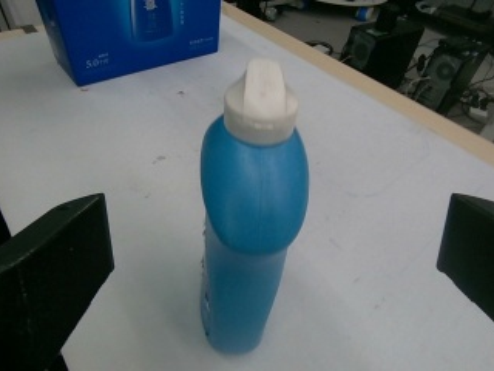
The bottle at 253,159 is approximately 0.044m in width.
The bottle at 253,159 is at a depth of 0.134m.
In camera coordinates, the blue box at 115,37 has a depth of 0.462m.
